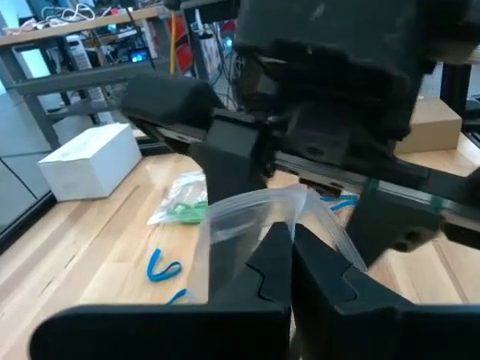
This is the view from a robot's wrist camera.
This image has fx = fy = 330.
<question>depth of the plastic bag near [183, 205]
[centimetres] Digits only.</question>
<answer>49.7</answer>
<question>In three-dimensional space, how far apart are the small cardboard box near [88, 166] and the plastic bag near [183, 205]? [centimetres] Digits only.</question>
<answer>18.5</answer>
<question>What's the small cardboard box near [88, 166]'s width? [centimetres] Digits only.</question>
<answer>17.6</answer>
